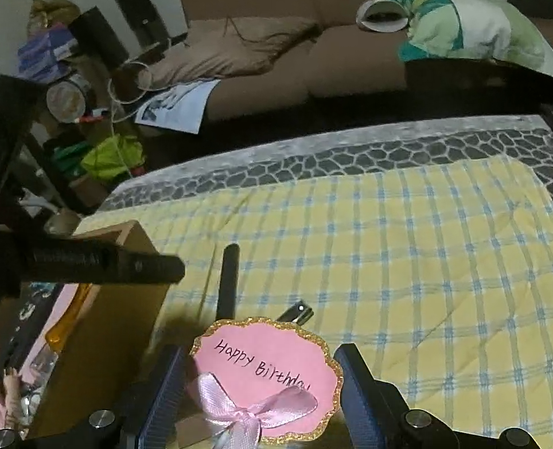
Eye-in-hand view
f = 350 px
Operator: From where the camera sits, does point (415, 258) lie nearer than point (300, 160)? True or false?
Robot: True.
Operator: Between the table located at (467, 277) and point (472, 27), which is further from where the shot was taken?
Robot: Point (472, 27).
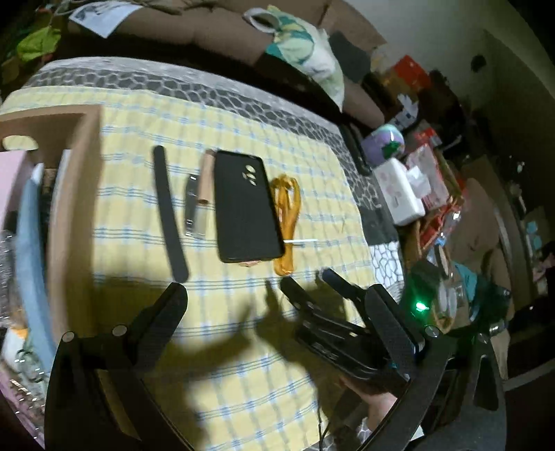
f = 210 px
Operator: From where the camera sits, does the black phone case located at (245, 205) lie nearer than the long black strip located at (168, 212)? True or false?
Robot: False.
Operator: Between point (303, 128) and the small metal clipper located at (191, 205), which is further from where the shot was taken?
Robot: Point (303, 128).
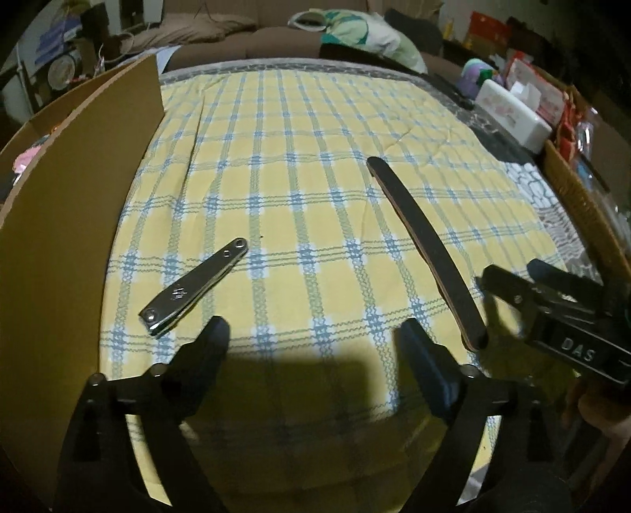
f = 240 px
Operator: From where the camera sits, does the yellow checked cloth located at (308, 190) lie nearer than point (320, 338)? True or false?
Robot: False.
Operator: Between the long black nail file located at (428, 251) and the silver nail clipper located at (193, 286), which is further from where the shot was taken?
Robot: The long black nail file.
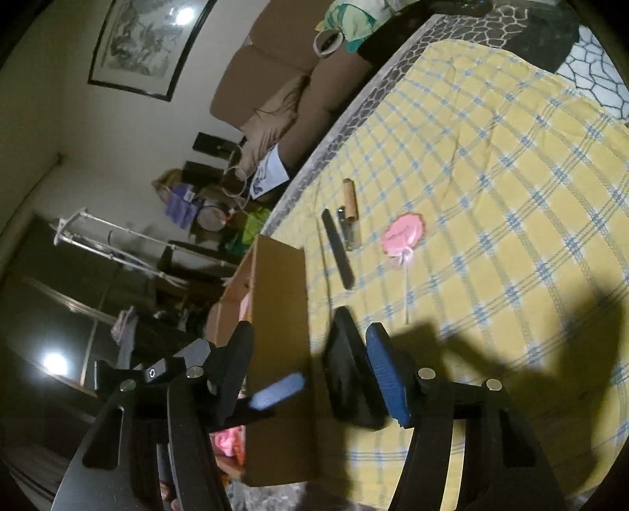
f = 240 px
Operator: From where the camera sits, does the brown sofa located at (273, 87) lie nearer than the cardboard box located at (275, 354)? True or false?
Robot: False.
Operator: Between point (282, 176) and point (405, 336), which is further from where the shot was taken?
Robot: Point (282, 176).
